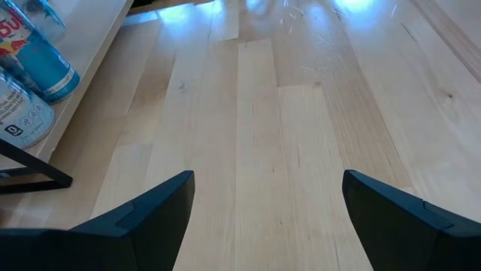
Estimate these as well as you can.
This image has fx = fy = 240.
[request] From the wrist camera view, is the can at pixel 32,60 on the gripper's left side? Return a boolean.
[reply] True
[request] Relative to where the hand is now, is the black frame rail at pixel 35,165 left or right?
[reply] Left
[request] In the hand cam, gripper up or down to aim squarely at the can at pixel 32,60?
[reply] Up
